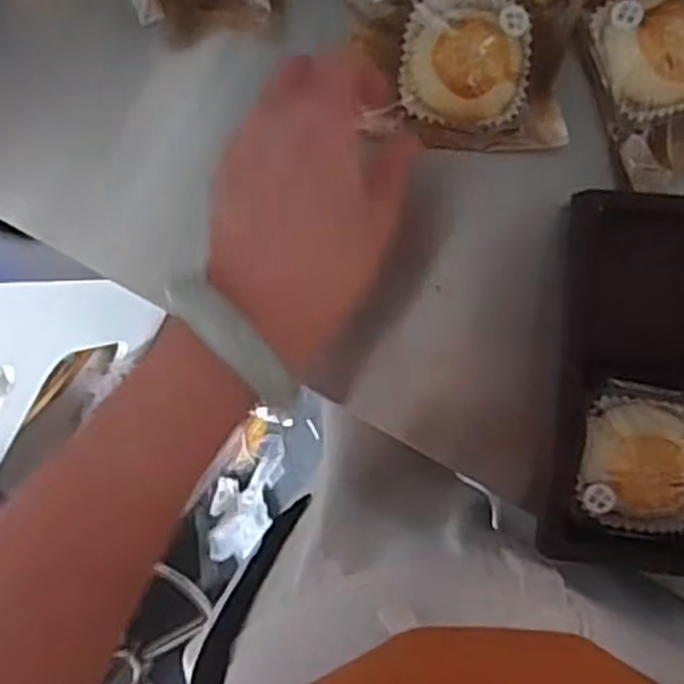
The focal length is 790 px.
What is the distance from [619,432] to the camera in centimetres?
39.1

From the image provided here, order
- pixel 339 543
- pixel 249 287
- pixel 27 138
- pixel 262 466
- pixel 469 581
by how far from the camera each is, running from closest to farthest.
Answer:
pixel 249 287 → pixel 469 581 → pixel 339 543 → pixel 27 138 → pixel 262 466

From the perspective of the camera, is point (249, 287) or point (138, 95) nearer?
point (249, 287)

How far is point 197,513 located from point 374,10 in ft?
3.597

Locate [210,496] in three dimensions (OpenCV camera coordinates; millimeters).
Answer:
(-217, 254, 1352)

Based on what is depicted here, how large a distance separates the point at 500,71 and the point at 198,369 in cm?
22.5

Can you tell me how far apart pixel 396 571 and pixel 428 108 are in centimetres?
23.8

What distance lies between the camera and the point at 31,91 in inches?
33.50

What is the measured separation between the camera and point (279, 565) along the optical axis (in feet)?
1.543

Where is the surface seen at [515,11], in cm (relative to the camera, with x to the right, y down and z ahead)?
(8.8, -16.8, 38.9)

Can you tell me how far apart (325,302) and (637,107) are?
0.209 metres

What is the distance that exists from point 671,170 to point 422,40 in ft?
0.471

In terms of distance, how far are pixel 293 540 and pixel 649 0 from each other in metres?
0.362

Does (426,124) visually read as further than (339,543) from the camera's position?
No

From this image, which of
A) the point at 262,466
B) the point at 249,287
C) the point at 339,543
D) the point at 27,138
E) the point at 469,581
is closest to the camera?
the point at 249,287

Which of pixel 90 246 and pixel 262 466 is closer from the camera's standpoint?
pixel 90 246

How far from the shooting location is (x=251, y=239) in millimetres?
279

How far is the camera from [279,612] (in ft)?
1.382

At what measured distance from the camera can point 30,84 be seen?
2.781 feet

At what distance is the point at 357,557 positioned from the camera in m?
0.438

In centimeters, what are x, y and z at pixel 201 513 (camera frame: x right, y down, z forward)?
(-23.4, 28.5, 136.5)

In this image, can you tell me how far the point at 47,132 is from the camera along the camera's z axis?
87.8 cm

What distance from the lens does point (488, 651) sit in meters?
0.325
